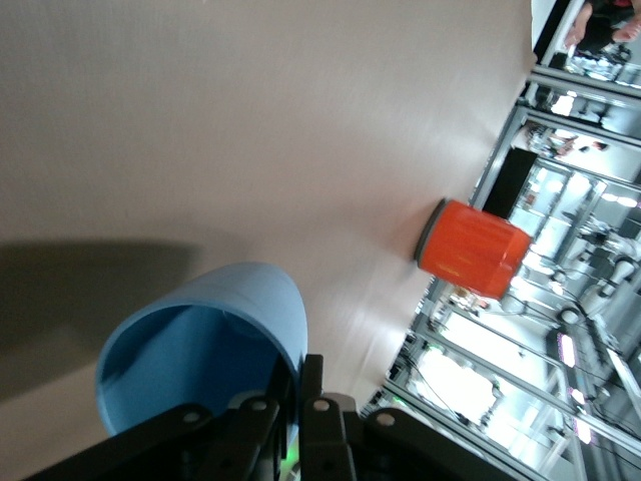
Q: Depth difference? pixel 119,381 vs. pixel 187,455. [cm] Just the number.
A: 3.9
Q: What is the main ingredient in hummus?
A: chickpeas
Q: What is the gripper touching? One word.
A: cup
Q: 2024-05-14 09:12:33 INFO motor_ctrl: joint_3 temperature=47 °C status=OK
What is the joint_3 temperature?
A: 47 °C
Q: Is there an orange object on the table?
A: yes
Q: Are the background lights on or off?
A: on
